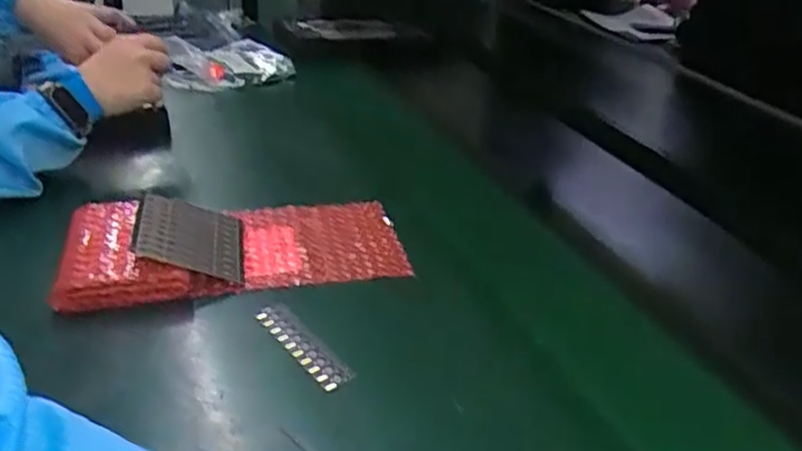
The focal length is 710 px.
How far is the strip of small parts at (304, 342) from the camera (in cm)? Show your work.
Edge pixels: (264, 307), (342, 384)
True size ≈ 7.9 cm
Size in the image = √((342 − 264)² + (384 − 307)²) = 110 px
Depth = focal length × true size / size in the image = 710 × 7.9 / 110 = 51.0 cm
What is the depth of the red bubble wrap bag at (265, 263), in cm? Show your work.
Edge pixels: (59, 261), (392, 225)
True size ≈ 28.5 cm
Size in the image = √((392 − 59)² + (261 − 225)²) = 335 px
Depth = focal length × true size / size in the image = 710 × 28.5 / 335 = 60.4 cm
